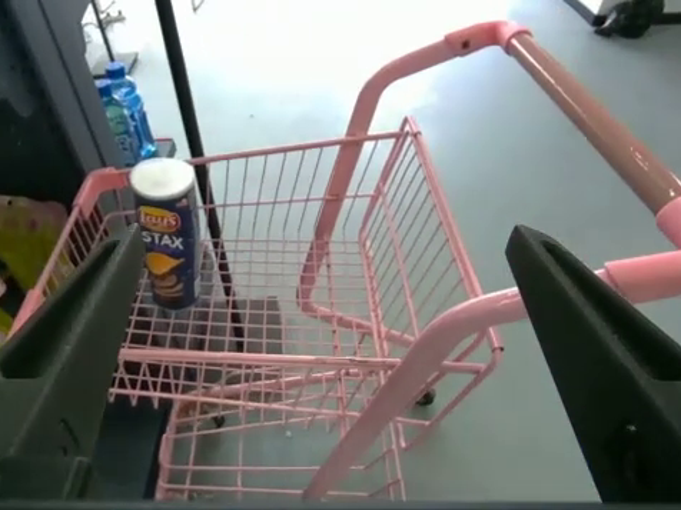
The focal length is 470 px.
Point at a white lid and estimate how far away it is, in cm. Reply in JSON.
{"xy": [160, 176], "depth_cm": 51.0}
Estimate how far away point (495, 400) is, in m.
1.15
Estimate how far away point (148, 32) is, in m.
2.80
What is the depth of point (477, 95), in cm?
215.9
